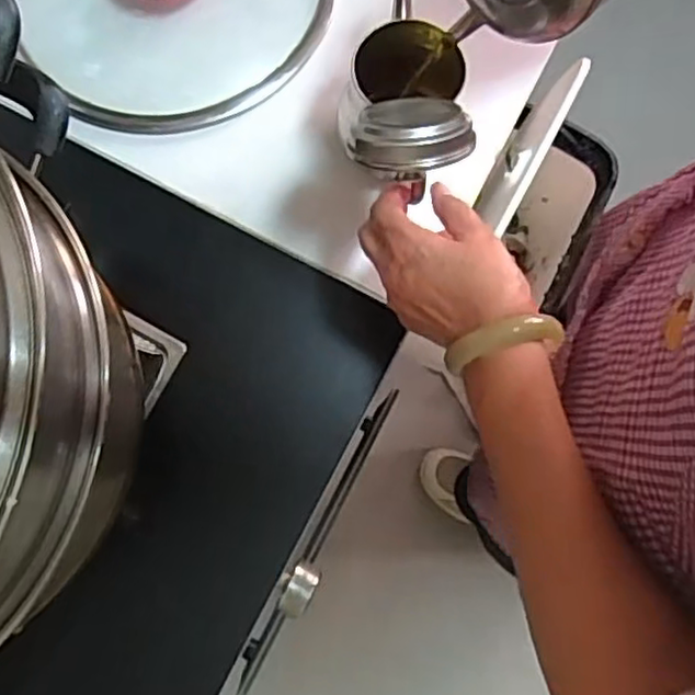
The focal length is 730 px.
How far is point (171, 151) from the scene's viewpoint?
1.931 ft

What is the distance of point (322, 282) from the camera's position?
1.861 ft

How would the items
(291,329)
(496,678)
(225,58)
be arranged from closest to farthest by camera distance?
1. (291,329)
2. (225,58)
3. (496,678)

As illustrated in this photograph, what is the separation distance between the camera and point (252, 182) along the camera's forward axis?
23.37 inches

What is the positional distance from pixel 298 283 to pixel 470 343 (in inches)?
7.02

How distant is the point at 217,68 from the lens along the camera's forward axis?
641 mm

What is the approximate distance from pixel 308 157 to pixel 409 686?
1038 millimetres

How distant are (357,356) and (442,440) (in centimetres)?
75.3

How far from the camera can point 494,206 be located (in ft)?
2.002

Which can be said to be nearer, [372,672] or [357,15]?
[357,15]

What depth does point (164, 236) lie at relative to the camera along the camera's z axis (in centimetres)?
54.7

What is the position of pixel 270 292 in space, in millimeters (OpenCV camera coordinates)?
(-62, -46, 567)

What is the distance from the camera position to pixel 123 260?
1.783 feet

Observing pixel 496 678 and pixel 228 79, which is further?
pixel 496 678

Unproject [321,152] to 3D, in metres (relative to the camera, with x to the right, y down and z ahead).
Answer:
(-0.023, -0.165, 0.600)

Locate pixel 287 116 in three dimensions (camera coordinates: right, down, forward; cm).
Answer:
(-5.2, -19.6, 59.6)

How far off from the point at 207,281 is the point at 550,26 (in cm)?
30.1

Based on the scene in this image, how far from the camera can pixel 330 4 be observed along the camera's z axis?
61.9 cm

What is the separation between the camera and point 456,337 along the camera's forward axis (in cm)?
45.0

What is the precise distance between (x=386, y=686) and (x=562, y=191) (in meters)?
0.904

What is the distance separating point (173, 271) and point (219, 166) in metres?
0.103

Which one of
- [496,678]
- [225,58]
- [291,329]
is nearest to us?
[291,329]
